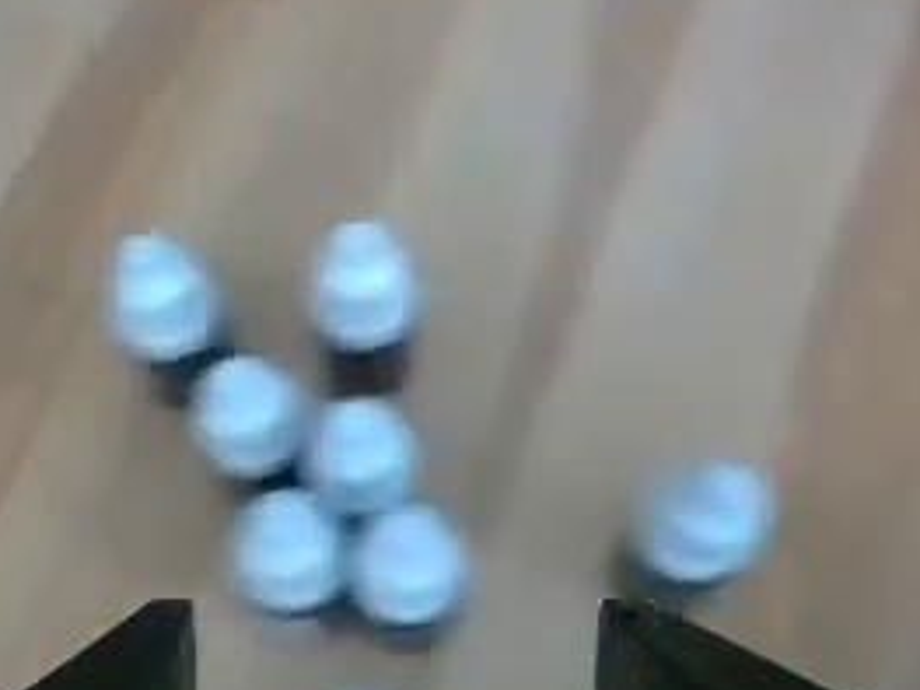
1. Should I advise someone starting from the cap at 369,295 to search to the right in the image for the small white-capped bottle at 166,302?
no
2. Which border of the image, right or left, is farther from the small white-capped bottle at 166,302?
right
